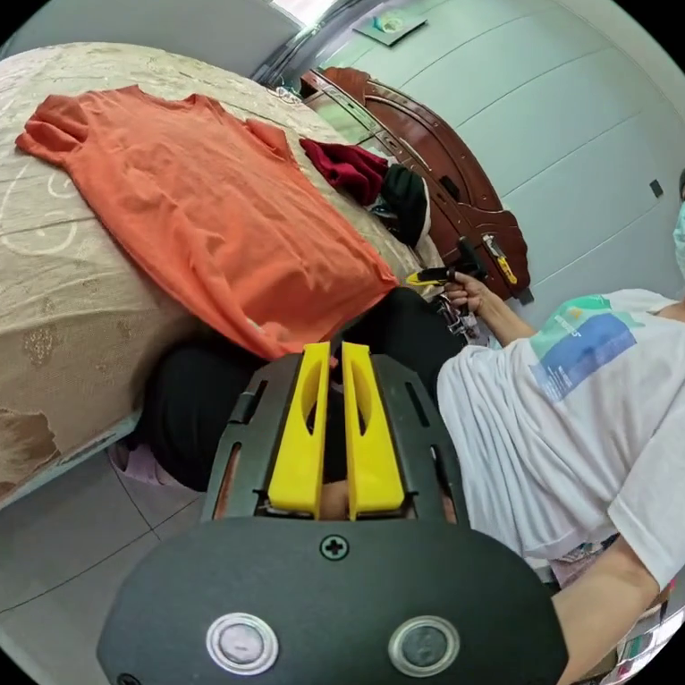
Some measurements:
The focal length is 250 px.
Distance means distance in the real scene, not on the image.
Euclidean distance the spot at pixel [143, 171] to the spot at pixel [134, 214]: 6 inches
the spot at pixel [221, 185] minus the spot at pixel [134, 214] depth: 6 inches
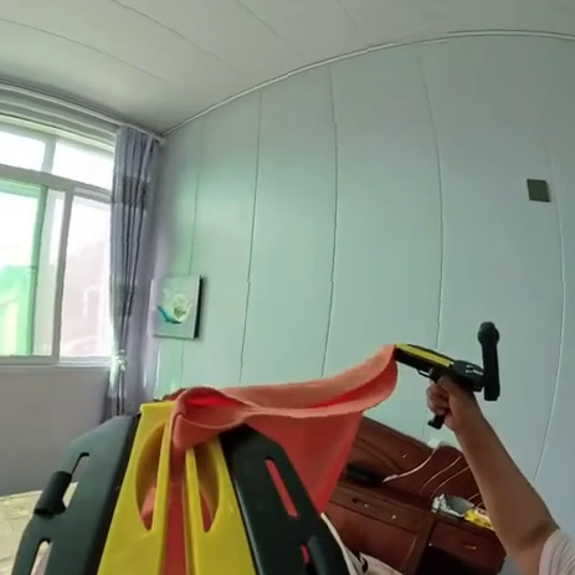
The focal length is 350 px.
Euclidean distance the spot at pixel [77, 357] to the spot at pixel [430, 257]: 112 inches
the spot at pixel [224, 283] minus the spot at pixel [349, 195] depth: 17 inches
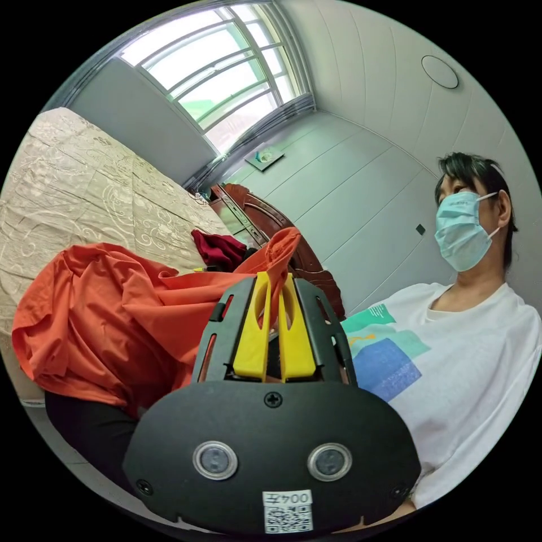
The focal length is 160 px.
Euclidean distance the spot at pixel [367, 174] to the spot at pixel [154, 226]: 101 inches
the spot at pixel [224, 175] minus the spot at pixel [367, 174] depth: 33 inches
